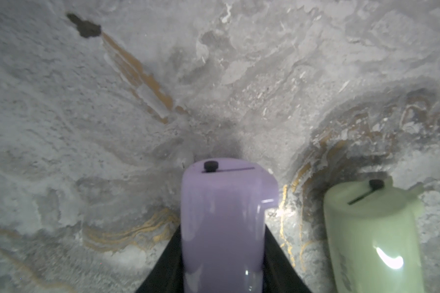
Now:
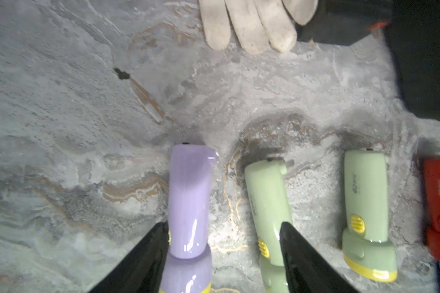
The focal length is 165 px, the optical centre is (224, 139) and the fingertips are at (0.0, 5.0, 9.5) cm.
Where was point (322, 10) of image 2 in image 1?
out of view
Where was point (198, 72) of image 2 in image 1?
[235, 11]
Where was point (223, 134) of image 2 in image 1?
[281, 135]
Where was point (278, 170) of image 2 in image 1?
[412, 218]
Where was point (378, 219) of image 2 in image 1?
out of view
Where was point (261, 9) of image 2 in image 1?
out of view
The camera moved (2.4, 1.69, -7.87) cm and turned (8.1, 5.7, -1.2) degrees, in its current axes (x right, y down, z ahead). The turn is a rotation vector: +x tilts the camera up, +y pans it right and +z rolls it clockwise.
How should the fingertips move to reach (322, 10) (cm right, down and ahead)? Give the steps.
In image 1: out of view, so can't triangulate
Estimated depth: about 14.9 cm
Right of the camera: about 8.9 cm
Down from the camera: about -10.9 cm
From the fingertips = (right, down, depth) - fingertips = (8.9, -10.9, 14.9) - (0.0, 5.0, 9.5) = (8.9, -15.9, 5.4) cm
If I closed now, would that point be between the fingertips? no
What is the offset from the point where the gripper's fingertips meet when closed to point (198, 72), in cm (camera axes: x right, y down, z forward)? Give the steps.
In image 1: (235, 11)
Lens distortion: small
With the camera's turn undone = (235, 11) rotated by (-8.1, -5.7, 1.2) degrees = (220, 45)
Shift in y = 45 - 72 = -27 px
Pixels from centre = 45 - 139 = -94 px
Depth = (focal length * move down - pixels from centre * move ahead) / shift = (165 * 1.69 - (-94) * (-7.87)) / (-27) = (278.85 - 739.78) / (-27) = -460.93 / (-27) = 17.1 cm
Right of the camera: about -2.6 cm
Down from the camera: about -6.5 cm
From the fingertips = (right, down, depth) - fingertips = (-2.6, -6.5, 17.1) - (0.0, 5.0, 9.5) = (-2.6, -11.5, 7.6) cm
If I closed now, would that point be between the fingertips? no
